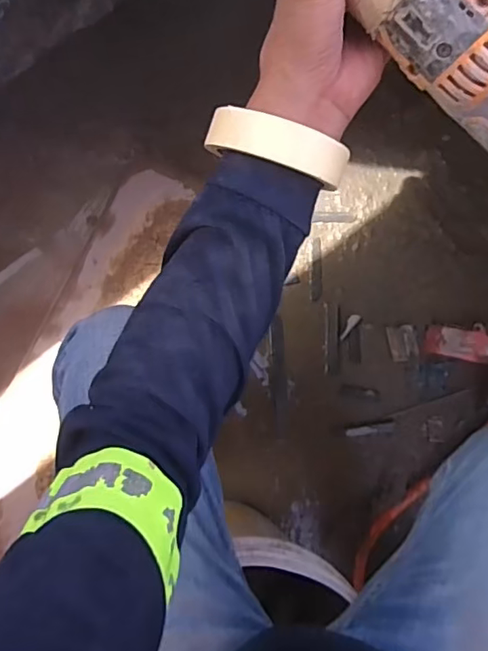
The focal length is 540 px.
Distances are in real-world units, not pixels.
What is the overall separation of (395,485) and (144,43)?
3.098 ft

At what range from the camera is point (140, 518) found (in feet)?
0.947

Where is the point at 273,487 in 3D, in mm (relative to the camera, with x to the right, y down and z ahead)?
(46, 269, 965)

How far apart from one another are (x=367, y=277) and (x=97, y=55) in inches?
26.19

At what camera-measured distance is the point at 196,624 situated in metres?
0.448

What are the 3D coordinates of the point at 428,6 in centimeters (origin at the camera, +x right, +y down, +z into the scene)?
(9.3, -16.2, 26.6)

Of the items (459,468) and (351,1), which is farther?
(459,468)

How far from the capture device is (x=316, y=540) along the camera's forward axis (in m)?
0.969

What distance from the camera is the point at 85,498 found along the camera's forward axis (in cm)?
29.2

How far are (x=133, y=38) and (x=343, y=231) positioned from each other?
55.6 centimetres

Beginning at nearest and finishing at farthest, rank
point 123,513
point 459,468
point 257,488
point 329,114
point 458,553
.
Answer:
1. point 123,513
2. point 329,114
3. point 458,553
4. point 459,468
5. point 257,488

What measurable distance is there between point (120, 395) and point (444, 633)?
381 millimetres

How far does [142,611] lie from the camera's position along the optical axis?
26.2 cm

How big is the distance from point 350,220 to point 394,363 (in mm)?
274

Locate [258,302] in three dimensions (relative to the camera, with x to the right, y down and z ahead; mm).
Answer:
(9, -16, 348)

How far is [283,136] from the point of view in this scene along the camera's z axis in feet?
0.994

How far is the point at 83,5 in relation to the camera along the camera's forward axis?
88.1 cm

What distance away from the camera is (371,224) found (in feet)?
3.399

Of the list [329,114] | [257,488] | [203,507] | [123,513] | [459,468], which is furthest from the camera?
[257,488]

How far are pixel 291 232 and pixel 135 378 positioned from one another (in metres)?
0.135

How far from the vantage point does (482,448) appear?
0.613 m

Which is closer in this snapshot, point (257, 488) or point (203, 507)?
point (203, 507)

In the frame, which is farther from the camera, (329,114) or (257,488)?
(257,488)
